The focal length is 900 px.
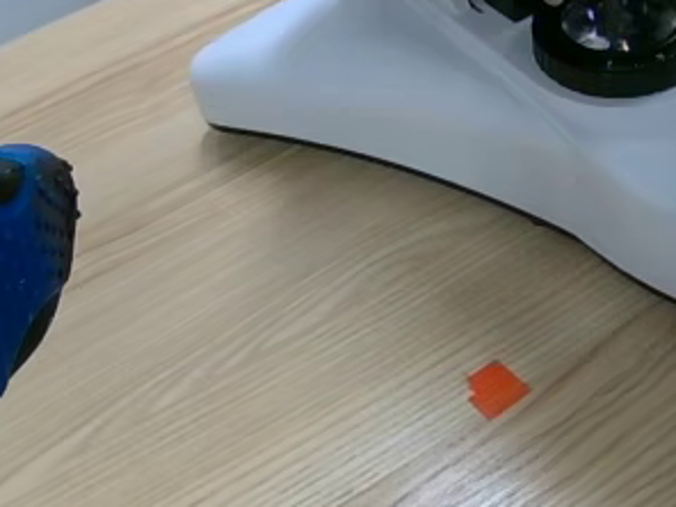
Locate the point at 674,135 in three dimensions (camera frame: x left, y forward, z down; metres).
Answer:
(-0.118, 0.309, -0.041)

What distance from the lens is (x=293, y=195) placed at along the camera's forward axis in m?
0.42

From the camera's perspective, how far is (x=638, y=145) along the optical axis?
310 mm

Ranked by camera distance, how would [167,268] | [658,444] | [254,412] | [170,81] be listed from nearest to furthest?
[658,444] → [254,412] → [167,268] → [170,81]

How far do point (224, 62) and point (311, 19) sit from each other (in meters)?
0.05

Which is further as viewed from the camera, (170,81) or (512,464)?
(170,81)

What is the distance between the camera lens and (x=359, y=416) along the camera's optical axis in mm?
335

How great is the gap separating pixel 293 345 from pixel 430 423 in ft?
0.22

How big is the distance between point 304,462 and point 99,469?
0.259ft

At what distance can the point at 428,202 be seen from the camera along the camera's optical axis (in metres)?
0.40

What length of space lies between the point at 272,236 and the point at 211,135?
0.09 m

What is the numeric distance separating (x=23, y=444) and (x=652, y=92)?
27.1 centimetres

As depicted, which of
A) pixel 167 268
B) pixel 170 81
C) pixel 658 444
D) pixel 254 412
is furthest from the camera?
pixel 170 81

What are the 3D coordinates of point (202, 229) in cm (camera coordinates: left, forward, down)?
(6.2, 41.7, -1.1)

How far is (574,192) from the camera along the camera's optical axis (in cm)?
33.1

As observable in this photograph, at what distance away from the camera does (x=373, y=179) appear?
16.41 inches

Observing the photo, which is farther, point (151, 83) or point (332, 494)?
point (151, 83)

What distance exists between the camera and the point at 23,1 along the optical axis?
4.666 ft

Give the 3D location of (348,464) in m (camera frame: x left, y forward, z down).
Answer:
(-0.004, 0.323, 0.074)

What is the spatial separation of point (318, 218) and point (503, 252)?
86 mm

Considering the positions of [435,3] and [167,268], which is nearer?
[435,3]

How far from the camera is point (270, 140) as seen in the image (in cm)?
45.1

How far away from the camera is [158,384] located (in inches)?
14.30
